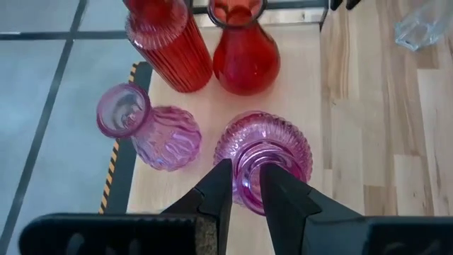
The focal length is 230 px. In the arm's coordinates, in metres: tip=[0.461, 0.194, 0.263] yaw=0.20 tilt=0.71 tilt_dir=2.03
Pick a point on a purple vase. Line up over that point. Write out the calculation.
Purple vase: pixel (161, 127)
Where the gripper would land: (272, 196)
Error right in the image: about -0.073 m
Error up in the image: about 0.042 m
Image right, in the arm's axes = (cos(yaw), sin(yaw)) = (cos(0.20), sin(0.20)) = (0.980, 0.199)
Image up, in the arm's axes = (-sin(yaw), cos(yaw)) = (-0.199, 0.980)
Move = error right * image right + error up * image up = -0.073 * (0.980, 0.199) + 0.042 * (-0.199, 0.980) = (-0.080, 0.027) m
New position = tip + move = (0.461, 0.194) + (-0.080, 0.027) = (0.381, 0.221) m
Distance to move = sqrt((-0.080)^2 + 0.027^2) = 0.084 m
Lined up before moving (within 0.02 m)? 0.084 >= 0.02, so no
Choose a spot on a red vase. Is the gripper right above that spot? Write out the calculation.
Red vase: pixel (245, 61)
Where the gripper would land: (272, 196)
Error right in the image: about -0.007 m
Error up in the image: about 0.105 m
Image right, in the arm's axes = (cos(yaw), sin(yaw)) = (cos(0.20), sin(0.20)) = (0.980, 0.199)
Image up, in the arm's axes = (-sin(yaw), cos(yaw)) = (-0.199, 0.980)
Move = error right * image right + error up * image up = -0.007 * (0.980, 0.199) + 0.105 * (-0.199, 0.980) = (-0.028, 0.102) m
New position = tip + move = (0.461, 0.194) + (-0.028, 0.102) = (0.433, 0.296) m
Distance to move = sqrt((-0.028)^2 + 0.102^2) = 0.106 m
Lined up (within 0.02 m)? 0.106 >= 0.02, so no
